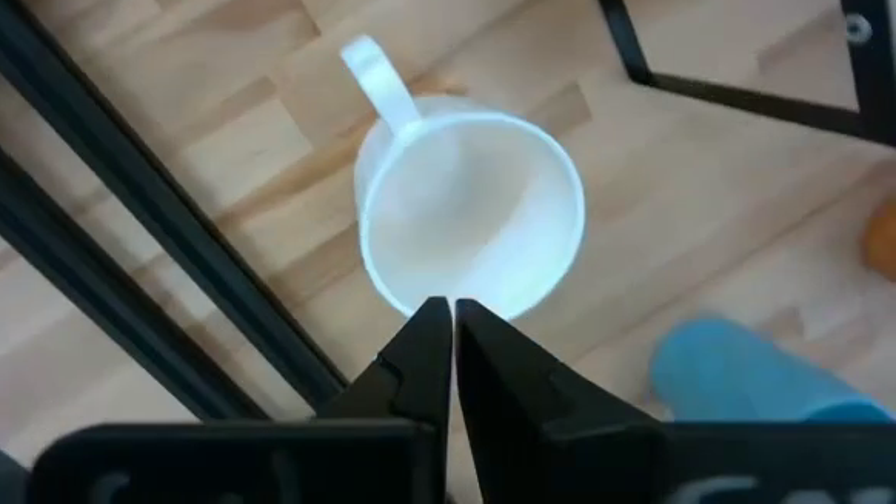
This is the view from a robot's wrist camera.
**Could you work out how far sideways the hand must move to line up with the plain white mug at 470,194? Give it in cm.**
right by 2.2

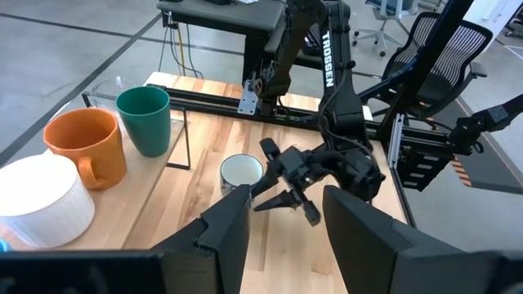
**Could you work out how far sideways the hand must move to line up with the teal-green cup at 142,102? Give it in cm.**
left by 21.8

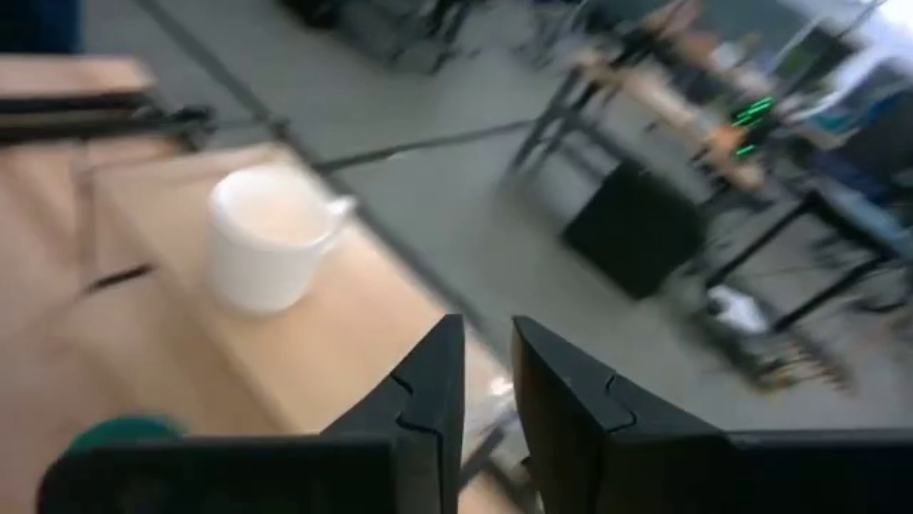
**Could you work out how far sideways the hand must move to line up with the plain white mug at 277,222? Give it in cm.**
left by 14.2

